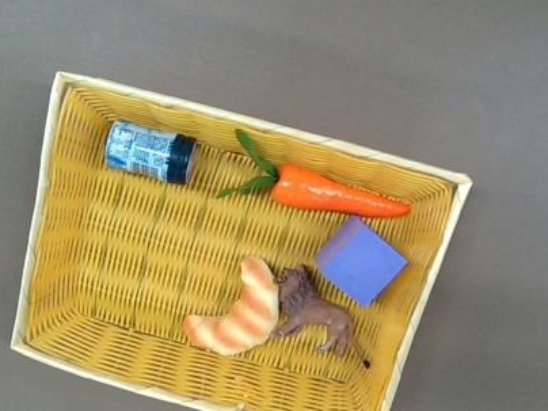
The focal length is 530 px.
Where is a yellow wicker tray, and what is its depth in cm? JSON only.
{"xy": [73, 271], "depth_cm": 56.0}
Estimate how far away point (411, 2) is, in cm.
50.7
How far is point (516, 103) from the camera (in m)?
0.527
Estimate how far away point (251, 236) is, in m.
0.555
